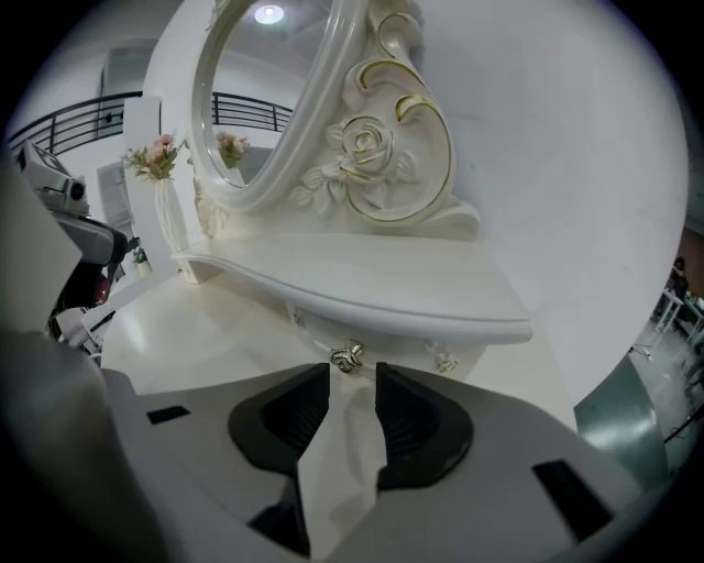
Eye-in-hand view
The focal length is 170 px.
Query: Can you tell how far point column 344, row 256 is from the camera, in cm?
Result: It's 14.3 centimetres away.
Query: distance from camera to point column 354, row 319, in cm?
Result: About 8.0 centimetres from the camera.
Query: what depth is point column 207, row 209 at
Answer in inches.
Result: 13.9 inches.
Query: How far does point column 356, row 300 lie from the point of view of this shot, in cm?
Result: Depth: 8.1 centimetres.
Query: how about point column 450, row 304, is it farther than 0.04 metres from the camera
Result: Yes.
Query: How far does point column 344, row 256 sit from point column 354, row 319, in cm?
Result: Estimated: 7.5 centimetres.
